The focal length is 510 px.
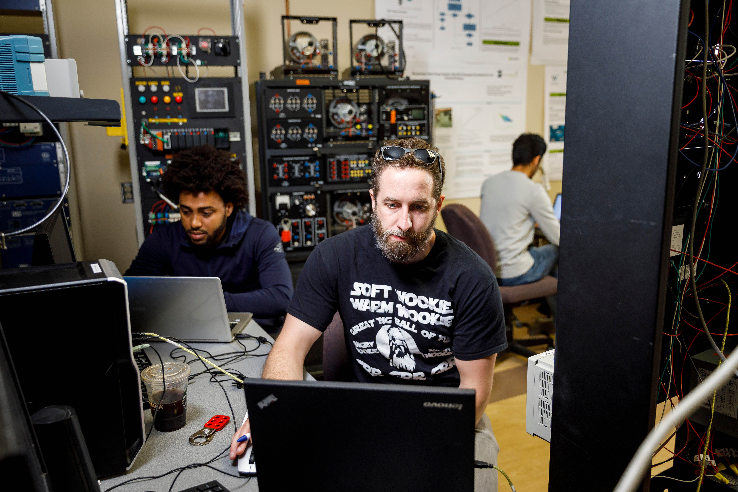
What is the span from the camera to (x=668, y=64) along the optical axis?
842mm

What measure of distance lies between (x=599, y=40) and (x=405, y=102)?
2390 mm

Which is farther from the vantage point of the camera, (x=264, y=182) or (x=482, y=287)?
(x=264, y=182)

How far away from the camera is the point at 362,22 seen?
10.1ft

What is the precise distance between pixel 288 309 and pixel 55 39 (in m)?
2.22

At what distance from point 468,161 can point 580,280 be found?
314 centimetres

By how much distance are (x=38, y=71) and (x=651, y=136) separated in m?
1.35

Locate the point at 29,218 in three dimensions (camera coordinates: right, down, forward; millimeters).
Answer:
(-1707, -140, 2584)

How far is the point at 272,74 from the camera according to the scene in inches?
133

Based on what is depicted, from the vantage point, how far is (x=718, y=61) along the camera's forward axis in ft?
3.77

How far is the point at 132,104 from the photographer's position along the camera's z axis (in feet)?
8.99

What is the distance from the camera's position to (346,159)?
125 inches

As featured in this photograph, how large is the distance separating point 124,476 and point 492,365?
889mm

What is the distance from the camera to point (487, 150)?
4129mm

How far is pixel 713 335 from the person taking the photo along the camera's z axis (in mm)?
1470

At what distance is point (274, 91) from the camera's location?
3.00m

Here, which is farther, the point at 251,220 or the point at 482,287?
the point at 251,220

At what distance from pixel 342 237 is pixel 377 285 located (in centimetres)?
20

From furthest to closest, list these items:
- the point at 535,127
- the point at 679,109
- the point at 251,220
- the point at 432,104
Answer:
the point at 535,127, the point at 432,104, the point at 251,220, the point at 679,109

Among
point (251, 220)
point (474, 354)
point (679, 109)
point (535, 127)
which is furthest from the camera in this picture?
point (535, 127)

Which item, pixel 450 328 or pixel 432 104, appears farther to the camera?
pixel 432 104

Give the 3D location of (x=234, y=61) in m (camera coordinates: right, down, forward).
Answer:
(-0.75, -1.03, 2.87)

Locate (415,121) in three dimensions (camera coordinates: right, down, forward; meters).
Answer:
(0.30, -0.80, 3.29)
